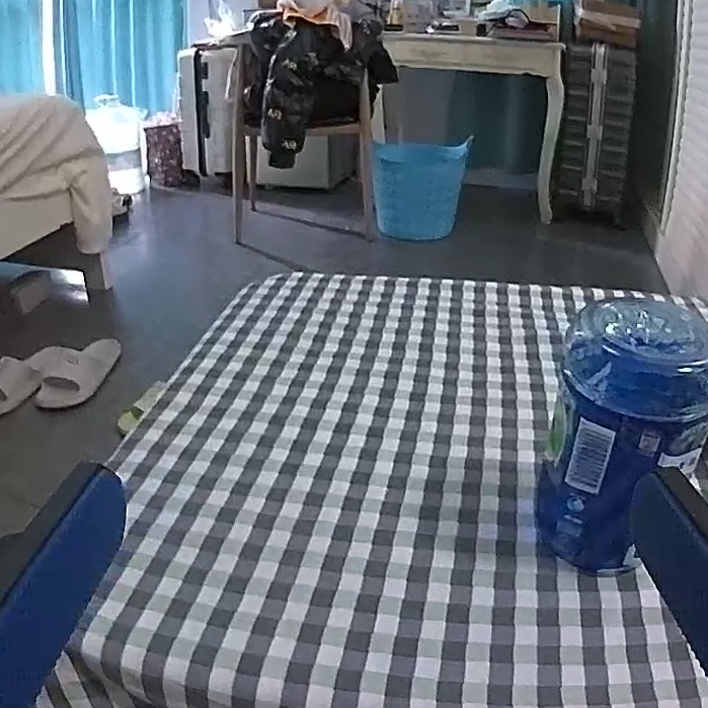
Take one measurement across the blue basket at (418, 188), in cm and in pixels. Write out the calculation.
Actual size ≈ 31.1 cm
Edge pixels: (374, 192), (462, 190)
Size in the image = √((462 - 374)² + (192 - 190)²) = 88 px
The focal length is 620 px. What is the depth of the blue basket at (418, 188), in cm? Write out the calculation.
Distance = focal length × actual size / size in the image = 620 × 31.1 / 88 = 219.1 cm
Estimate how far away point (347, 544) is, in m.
0.27
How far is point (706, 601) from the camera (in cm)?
7.6
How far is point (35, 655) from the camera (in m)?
0.07
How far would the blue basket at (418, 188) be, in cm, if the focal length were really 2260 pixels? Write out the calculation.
Distance = focal length × actual size / size in the image = 2260 × 31.1 / 88 = 798.7 cm
